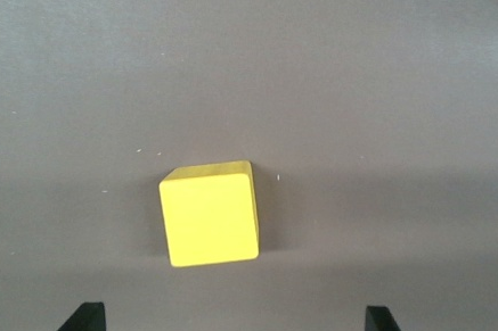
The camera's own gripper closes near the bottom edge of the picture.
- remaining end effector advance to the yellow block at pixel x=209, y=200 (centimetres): 7.8
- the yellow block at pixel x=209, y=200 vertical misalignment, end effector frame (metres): up by 0.027
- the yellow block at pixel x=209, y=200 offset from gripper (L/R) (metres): left by 0.020
